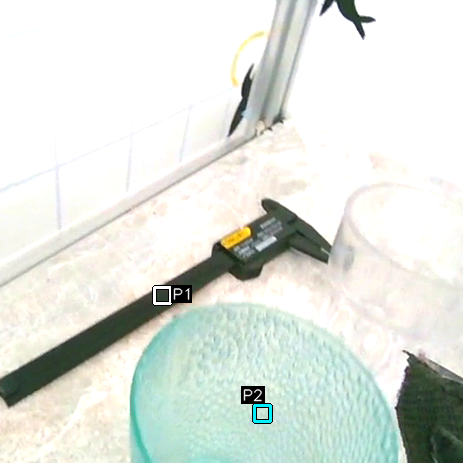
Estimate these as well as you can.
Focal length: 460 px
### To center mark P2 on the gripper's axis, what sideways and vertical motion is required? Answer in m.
0.035 metres right and 0.081 metres down

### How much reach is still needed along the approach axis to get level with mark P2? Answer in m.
Roughly 0.063 metres

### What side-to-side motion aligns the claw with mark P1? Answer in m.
0.008 metres left

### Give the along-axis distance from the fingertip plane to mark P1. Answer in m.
Roughly 0.162 metres

